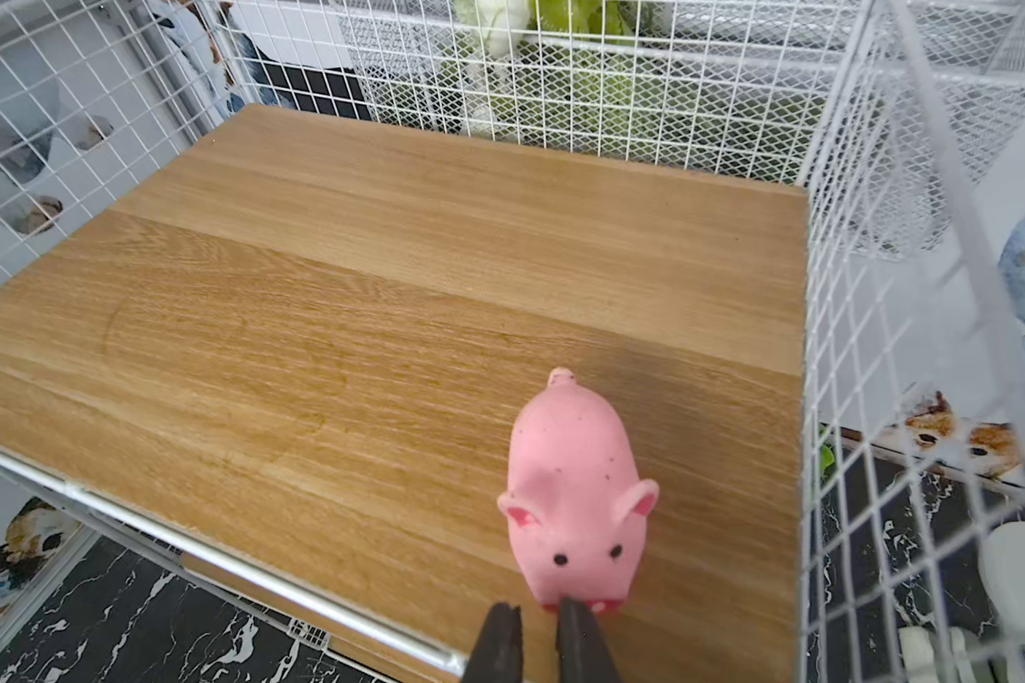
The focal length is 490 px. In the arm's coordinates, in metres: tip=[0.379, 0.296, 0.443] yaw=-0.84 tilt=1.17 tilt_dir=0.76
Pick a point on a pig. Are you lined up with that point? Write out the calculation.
Pig: pixel (574, 494)
Spot straight below the gripper: (544, 626)
Error right in the image: about 0.006 m
Error up in the image: about 0.017 m
Image right, in the arm's axes = (cos(yaw), sin(yaw)) = (cos(-0.84), sin(-0.84)) = (0.667, -0.745)
Image up, in the arm's axes = (-sin(yaw), cos(yaw)) = (0.745, 0.667)
Move = error right * image right + error up * image up = 0.006 * (0.667, -0.745) + 0.017 * (0.745, 0.667) = (0.017, 0.007) m
New position = tip + move = (0.379, 0.296) + (0.017, 0.007) = (0.396, 0.303) m
Length of the move = sqrt(0.017^2 + 0.007^2) = 0.018 m
Lined up (within 0.02 m)? 0.018 < 0.02, so yes
